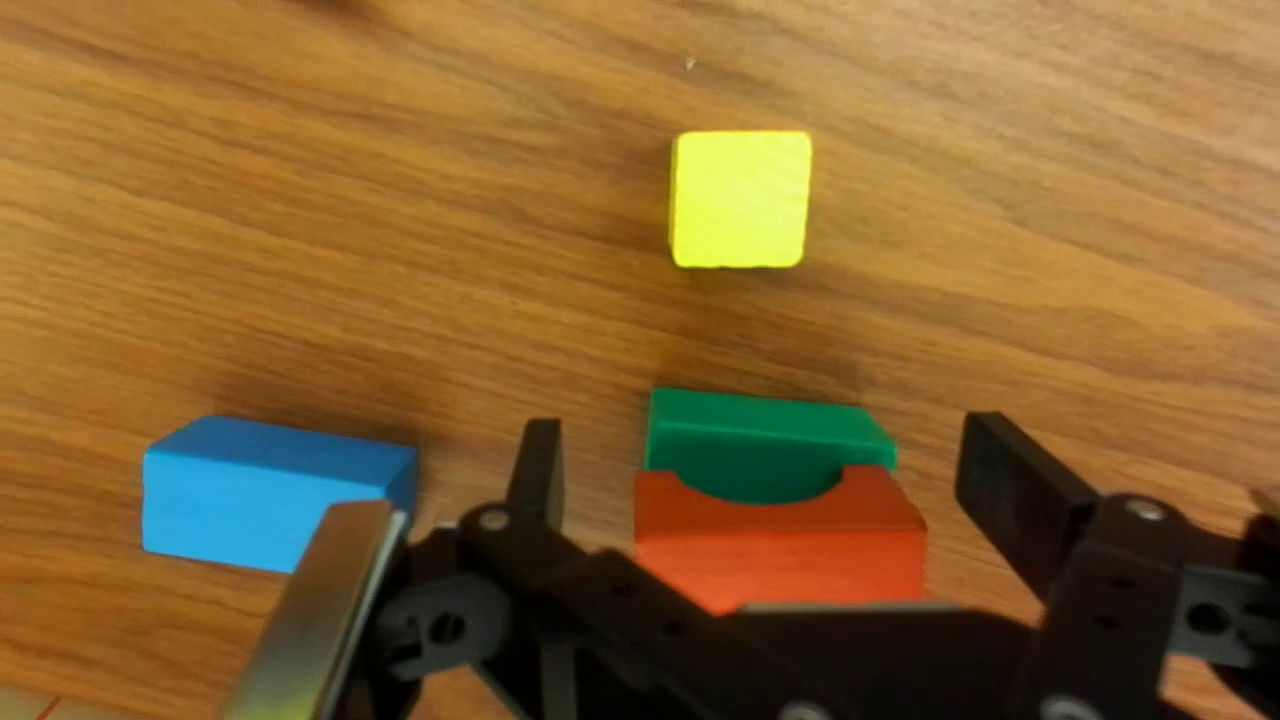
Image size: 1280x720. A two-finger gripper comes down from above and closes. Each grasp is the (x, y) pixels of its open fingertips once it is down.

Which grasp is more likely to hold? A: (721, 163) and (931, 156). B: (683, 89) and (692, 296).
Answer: B

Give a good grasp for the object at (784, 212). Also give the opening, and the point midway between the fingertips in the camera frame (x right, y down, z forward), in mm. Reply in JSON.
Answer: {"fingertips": [[626, 194], [833, 195]], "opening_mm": 52, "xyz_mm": [22, -42, 185]}

